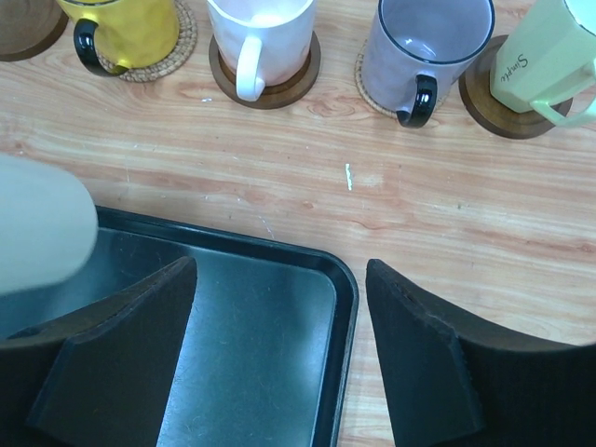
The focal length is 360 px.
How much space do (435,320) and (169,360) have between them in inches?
3.37

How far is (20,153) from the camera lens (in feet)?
1.094

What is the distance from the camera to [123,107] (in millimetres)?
346

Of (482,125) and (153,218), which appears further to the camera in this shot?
(482,125)

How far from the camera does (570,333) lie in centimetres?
31.9

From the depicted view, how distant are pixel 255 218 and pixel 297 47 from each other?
0.492 ft

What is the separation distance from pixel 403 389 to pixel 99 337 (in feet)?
0.261

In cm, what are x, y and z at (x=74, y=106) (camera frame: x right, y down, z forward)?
(-21.2, -11.0, 34.5)

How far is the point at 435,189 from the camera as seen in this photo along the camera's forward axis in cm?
34.1

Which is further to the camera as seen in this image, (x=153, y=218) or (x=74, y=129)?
(x=74, y=129)

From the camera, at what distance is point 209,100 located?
0.351 m

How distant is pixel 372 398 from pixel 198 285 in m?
0.175

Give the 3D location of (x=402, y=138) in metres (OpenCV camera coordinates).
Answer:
(0.104, -0.080, 0.351)

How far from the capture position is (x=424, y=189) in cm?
34.1

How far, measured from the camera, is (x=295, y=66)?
1.078 ft

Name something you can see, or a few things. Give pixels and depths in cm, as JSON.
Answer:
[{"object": "black rectangular plastic tray", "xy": [251, 307], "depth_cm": 31.3}, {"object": "translucent yellow mug", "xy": [130, 23], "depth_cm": 28.8}, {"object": "pale yellow-green mug", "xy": [548, 56], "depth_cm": 27.2}]

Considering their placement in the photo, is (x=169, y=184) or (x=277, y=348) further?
(x=169, y=184)

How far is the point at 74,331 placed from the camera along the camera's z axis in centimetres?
7.5
